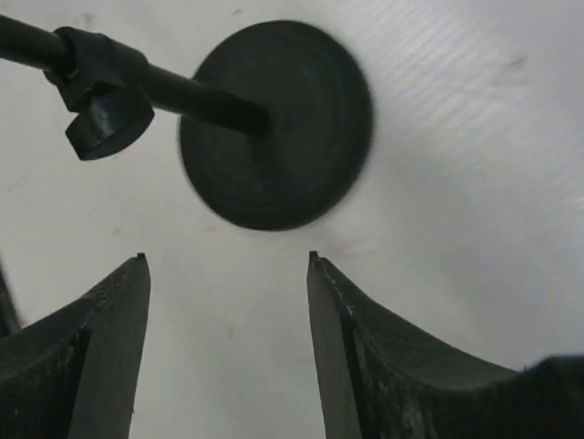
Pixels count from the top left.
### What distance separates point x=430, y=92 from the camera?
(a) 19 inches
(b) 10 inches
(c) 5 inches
(b) 10 inches

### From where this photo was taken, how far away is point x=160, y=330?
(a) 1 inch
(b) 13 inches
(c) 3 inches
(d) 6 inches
(b) 13 inches

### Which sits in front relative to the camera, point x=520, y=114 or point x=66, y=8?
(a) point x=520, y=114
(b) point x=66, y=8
(a) point x=520, y=114

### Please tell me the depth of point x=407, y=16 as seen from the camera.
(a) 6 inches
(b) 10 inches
(b) 10 inches

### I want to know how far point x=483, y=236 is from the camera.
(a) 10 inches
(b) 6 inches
(a) 10 inches

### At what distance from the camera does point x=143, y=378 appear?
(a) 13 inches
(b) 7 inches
(a) 13 inches

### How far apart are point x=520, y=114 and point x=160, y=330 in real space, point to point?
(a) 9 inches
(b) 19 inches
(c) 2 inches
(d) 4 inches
(a) 9 inches

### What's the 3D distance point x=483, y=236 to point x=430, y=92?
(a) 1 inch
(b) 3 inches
(b) 3 inches

